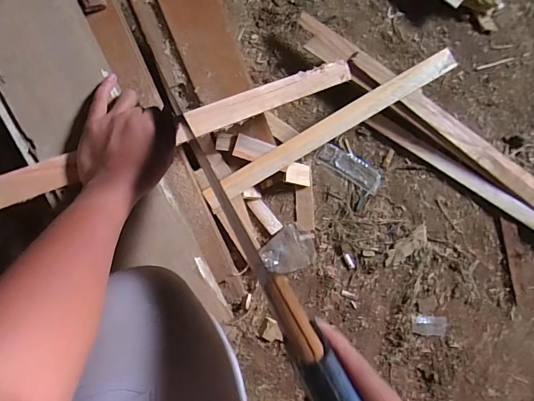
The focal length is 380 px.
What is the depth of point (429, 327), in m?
0.68
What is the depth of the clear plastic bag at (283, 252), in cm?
66.4
